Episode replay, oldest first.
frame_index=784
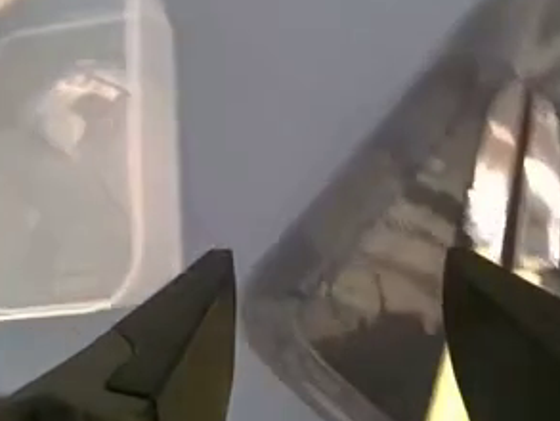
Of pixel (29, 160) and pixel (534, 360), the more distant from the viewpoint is pixel (29, 160).
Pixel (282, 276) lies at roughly 32.7 cm from the camera.
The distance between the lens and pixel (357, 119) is 34.1 cm.
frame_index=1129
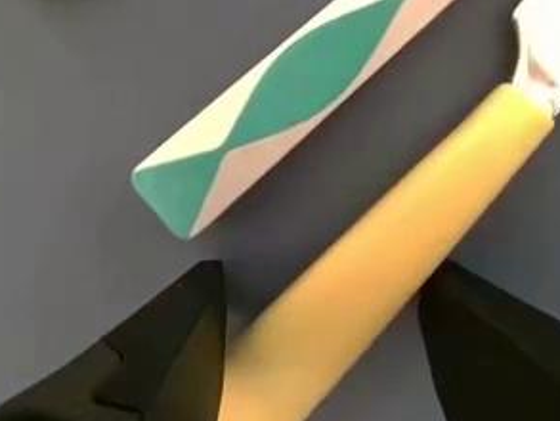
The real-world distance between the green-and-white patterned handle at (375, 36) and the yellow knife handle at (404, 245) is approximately 3.0 cm.
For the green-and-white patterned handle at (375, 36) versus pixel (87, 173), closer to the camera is the green-and-white patterned handle at (375, 36).
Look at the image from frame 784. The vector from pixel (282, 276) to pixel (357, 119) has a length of 9.6 cm.
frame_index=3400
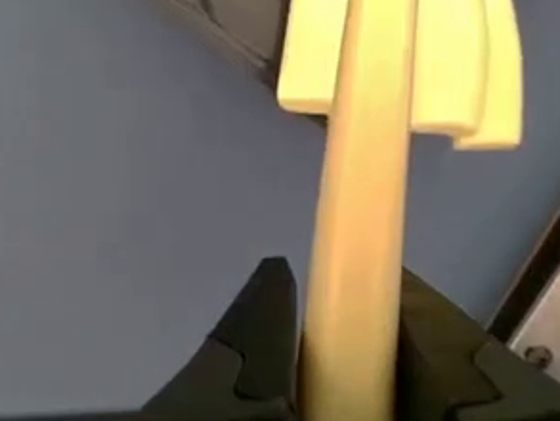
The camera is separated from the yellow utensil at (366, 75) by 8.5 cm.
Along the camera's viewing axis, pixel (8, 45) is 22.6 cm out.
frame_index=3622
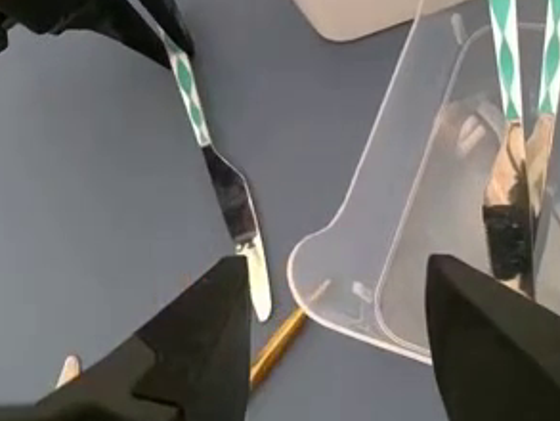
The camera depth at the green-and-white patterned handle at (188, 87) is 38.1 cm.
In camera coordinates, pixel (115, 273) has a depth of 35.5 cm.
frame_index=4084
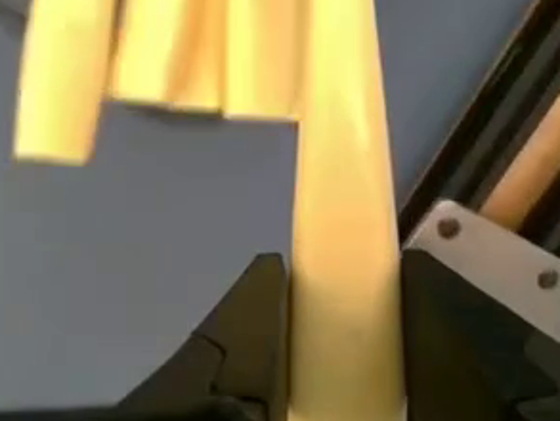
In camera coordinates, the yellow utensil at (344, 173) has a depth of 10.0 cm.
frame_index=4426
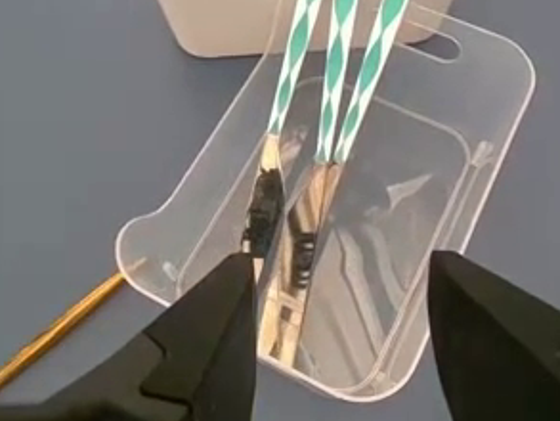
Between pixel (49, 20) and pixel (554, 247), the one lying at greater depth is pixel (49, 20).
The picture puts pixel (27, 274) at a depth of 35.1 cm.
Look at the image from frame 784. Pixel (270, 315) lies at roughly 32.4 cm from the camera.
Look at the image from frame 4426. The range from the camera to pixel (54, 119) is 39.2 cm.
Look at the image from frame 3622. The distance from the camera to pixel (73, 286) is 36.3 cm.
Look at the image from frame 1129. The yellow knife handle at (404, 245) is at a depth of 9.1 cm.
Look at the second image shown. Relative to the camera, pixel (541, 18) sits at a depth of 8.6 cm.
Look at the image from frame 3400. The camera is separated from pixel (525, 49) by 22.9 cm.
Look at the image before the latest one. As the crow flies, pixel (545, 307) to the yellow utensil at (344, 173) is 21.6 cm.
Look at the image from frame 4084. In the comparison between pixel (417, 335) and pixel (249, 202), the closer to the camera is pixel (417, 335).
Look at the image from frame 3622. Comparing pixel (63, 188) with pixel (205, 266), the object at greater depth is pixel (63, 188).
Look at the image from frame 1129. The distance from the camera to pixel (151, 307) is 8.2 cm.
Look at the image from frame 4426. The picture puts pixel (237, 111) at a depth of 37.5 cm.
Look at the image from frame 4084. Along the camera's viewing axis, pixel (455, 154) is 25.5 cm out.
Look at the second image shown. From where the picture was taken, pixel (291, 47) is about 8.5 cm away.
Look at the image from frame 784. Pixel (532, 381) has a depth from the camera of 7.6 cm.
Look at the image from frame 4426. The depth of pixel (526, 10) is 41.6 cm.
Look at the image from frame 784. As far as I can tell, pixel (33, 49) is 38.0 cm from the camera.
